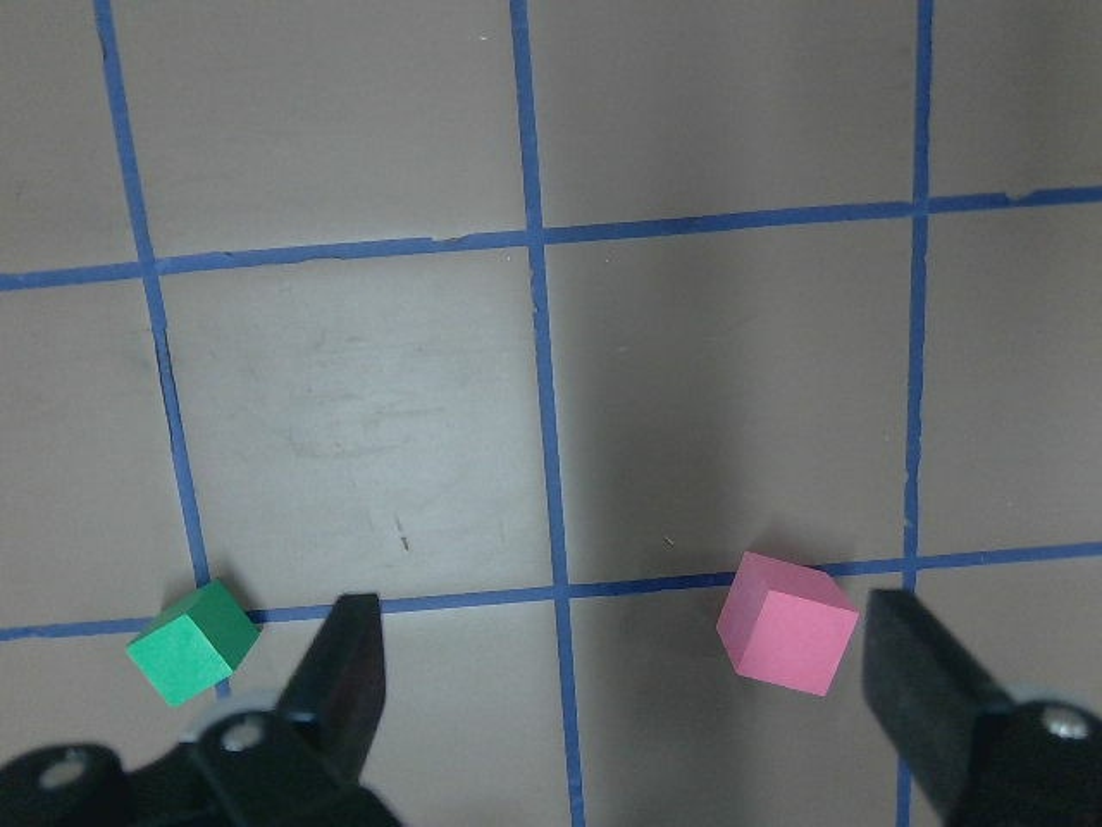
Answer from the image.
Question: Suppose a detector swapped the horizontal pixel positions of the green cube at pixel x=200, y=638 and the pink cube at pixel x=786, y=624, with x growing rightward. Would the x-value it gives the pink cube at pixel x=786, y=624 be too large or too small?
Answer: Too small

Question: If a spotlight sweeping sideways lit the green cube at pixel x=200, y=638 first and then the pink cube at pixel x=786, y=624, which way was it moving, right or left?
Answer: Right

